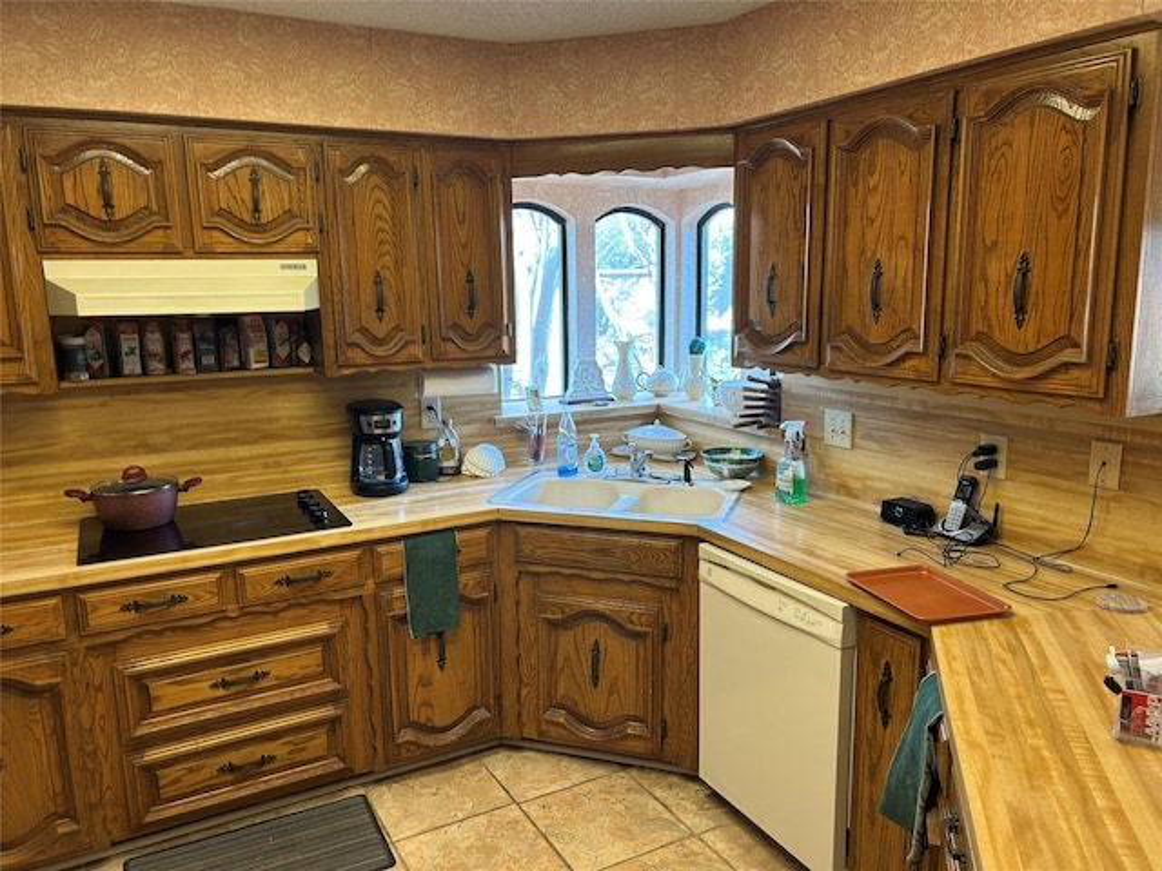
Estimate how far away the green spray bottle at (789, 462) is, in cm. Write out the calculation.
Opposite edges: (791, 420), (791, 504)
Actual span across the view ≈ 27.2 cm
Span in pixels = 504 - 420 = 84 px
Focal length ≈ 860 px
Distance = focal length · actual span / span in pixels = 860 · 27.2 / 84 = 278.5 cm
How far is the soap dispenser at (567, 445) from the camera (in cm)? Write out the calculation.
Opposite edges: (567, 408), (567, 476)
Actual span across the view ≈ 25.7 cm
Span in pixels = 476 - 408 = 68 px
Distance = focal length · actual span / span in pixels = 860 · 25.7 / 68 = 325.0 cm
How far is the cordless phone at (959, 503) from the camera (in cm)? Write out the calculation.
Opposite edges: (972, 476), (952, 533)
Actual span across the view ≈ 16.7 cm
Span in pixels = √((972 - 952)² + (533 - 476)²) = 60 px
Distance = focal length · actual span / span in pixels = 860 · 16.7 / 60 = 239.4 cm
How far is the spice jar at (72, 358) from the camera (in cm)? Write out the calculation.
Opposite edges: (70, 335), (75, 382)
Actual span across the view ≈ 13.9 cm
Span in pixels = √((75 - 70)² + (382 - 335)²) = 47 px
Distance = focal length · actual span / span in pixels = 860 · 13.9 / 47 = 254.3 cm
